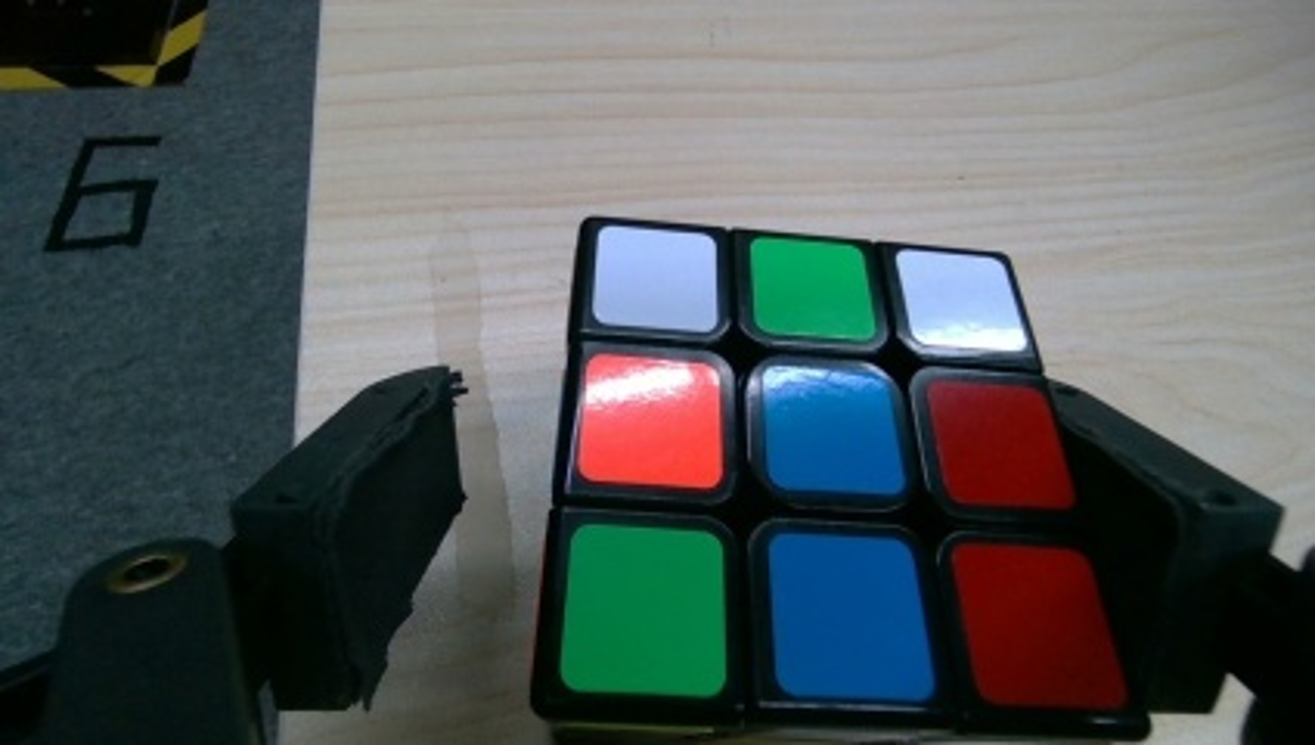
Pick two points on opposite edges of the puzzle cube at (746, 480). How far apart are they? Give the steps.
Real span ~ 5.1 cm
Edges: (554, 473), (1081, 493)
Span in the image = sqrt((1081 - 554)**2 + (493 - 473)**2) = 527 px
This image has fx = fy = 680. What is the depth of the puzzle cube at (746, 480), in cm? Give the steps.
Depth = focal length * real span / span in the image = 680 * 5.1 / 527 = 6.6 cm
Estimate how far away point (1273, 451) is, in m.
0.147
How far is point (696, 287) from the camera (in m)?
0.072
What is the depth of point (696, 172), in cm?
17.0
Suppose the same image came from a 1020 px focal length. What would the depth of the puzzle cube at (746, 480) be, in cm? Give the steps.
Depth = focal length * real span / span in the image = 1020 * 5.1 / 527 = 9.9 cm
